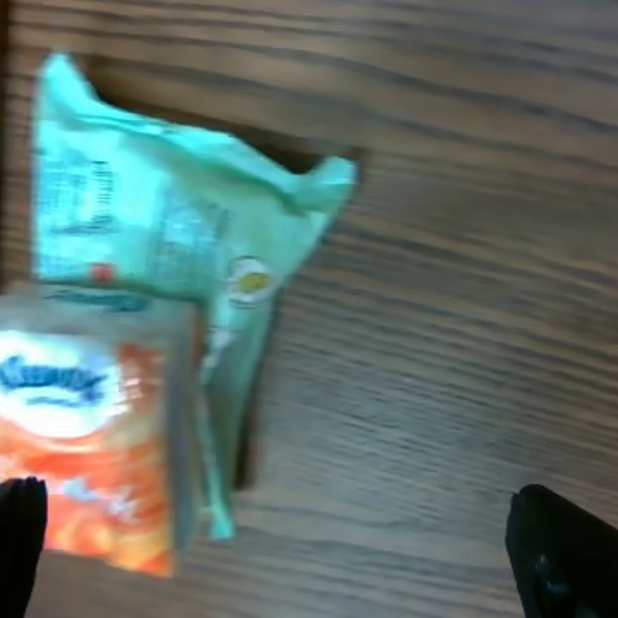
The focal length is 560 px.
(1) Is the gripper pointing at the teal wipes packet tightly enough, meaning within 2.5 centimeters? Yes or no?
Solution: No.
